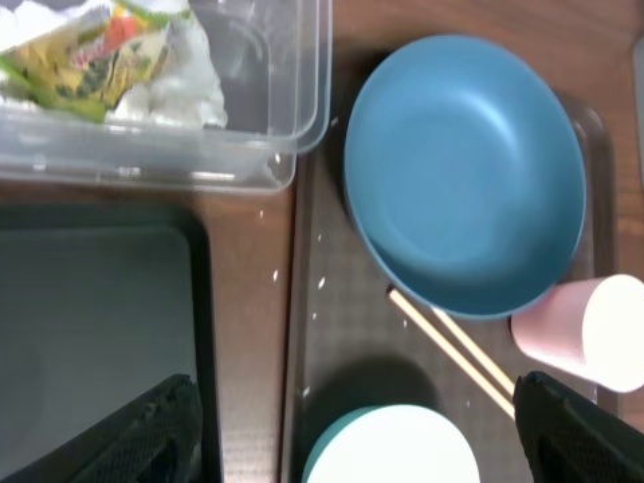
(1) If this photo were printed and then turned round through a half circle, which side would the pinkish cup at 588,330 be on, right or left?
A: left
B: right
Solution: A
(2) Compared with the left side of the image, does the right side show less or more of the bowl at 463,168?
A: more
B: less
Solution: A
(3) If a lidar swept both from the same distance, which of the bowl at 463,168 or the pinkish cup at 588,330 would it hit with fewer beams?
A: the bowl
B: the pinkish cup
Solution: B
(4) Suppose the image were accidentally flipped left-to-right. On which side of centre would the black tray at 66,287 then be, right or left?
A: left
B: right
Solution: B
